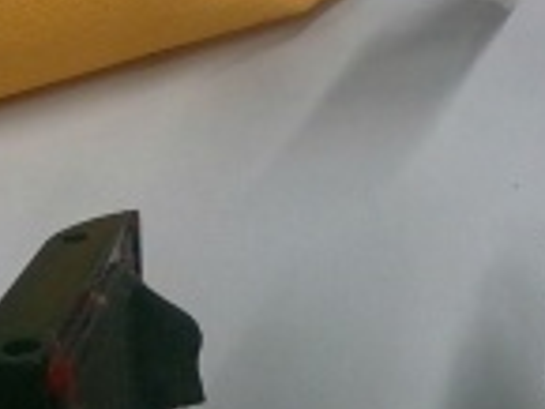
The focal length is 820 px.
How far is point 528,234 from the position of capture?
0.439 feet

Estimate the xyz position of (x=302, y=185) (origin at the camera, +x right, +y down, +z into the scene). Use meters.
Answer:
(0.005, -0.003, 0.142)

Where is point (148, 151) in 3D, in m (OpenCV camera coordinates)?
(-0.022, -0.009, 0.148)

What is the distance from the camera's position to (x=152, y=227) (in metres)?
0.138

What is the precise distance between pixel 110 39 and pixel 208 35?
0.062 ft

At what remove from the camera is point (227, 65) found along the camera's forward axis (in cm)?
16.0

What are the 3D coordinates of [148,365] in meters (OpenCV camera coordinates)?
(-0.013, 0.018, 0.088)

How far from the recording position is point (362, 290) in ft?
0.422

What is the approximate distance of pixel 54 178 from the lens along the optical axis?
0.477ft

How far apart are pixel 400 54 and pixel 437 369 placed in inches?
2.63

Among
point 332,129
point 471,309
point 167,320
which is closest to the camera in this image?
point 167,320

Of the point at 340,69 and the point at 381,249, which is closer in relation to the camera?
the point at 381,249

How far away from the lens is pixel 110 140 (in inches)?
5.91

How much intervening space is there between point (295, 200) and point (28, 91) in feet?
0.189

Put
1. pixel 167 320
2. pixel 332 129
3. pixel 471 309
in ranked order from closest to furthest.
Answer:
pixel 167 320 < pixel 471 309 < pixel 332 129

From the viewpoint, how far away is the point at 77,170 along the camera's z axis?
0.146 metres

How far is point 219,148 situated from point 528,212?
0.179ft

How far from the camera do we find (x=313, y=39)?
16.3 cm

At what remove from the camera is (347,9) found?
0.167 metres

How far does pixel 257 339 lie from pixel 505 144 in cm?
5.8

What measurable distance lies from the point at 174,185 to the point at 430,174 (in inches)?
1.75

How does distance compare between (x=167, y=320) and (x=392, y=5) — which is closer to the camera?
(x=167, y=320)
